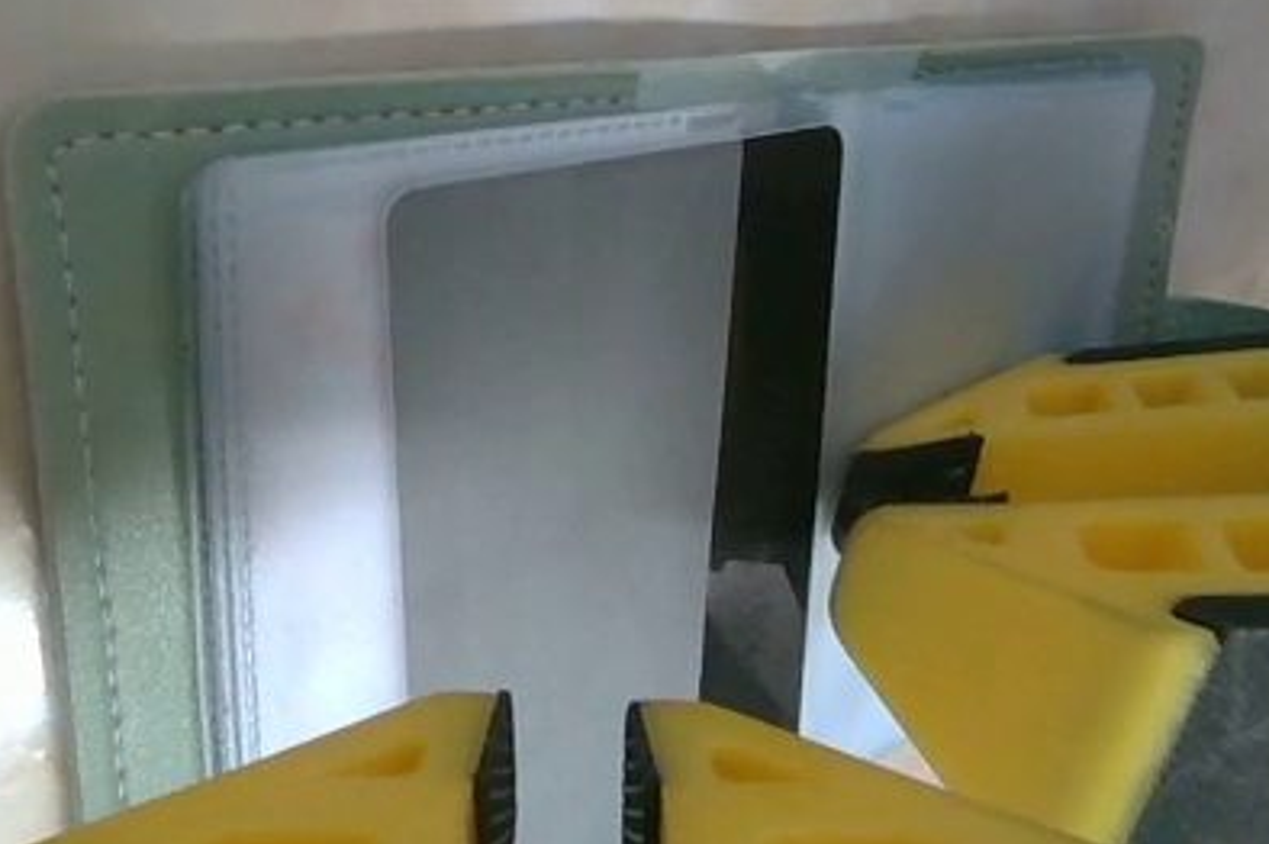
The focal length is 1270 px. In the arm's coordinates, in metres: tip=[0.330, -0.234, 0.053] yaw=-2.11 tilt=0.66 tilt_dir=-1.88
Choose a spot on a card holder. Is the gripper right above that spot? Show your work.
Card holder: at (120, 478)
Spot straight below the gripper: (336, 551)
Offset right in the picture ≈ -0.019 m
Offset up in the picture ≈ 0.012 m
Picture right, in the arm's axes = (cos(yaw), sin(yaw)) = (cos(-2.11), sin(-2.11)) = (-0.513, -0.858)
Picture up, in the arm's axes = (-sin(yaw), cos(yaw)) = (0.858, -0.513)
Move = offset right × picture right + offset up × picture up = -0.019 × (-0.513, -0.858) + 0.012 × (0.858, -0.513) = (0.020, 0.010) m
Goal = tip + move = (0.330, -0.234) + (0.020, 0.010) = (0.350, -0.224) m
Length of the move = √(0.020² + 0.010²) = 0.022 m
Lined up (within 0.02 m)? 0.022 ≥ 0.02, so no
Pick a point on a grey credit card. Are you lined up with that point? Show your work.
Grey credit card: at (555, 446)
Spot straight below the gripper: (336, 551)
Offset right in the picture ≈ 0.025 m
Offset up in the picture ≈ 0.005 m
Picture right, in the arm's axes = (cos(yaw), sin(yaw)) = (cos(-2.11), sin(-2.11)) = (-0.513, -0.858)
Picture up, in the arm's axes = (-sin(yaw), cos(yaw)) = (0.858, -0.513)
Move = offset right × picture right + offset up × picture up = 0.025 × (-0.513, -0.858) + 0.005 × (0.858, -0.513) = (-0.009, -0.024) m
Goal = tip + move = (0.330, -0.234) + (-0.009, -0.024) = (0.321, -0.258) m
Length of the move = √((-0.009)² + (-0.024)²) = 0.026 m
Lined up (within 0.02 m)? 0.026 ≥ 0.02, so no
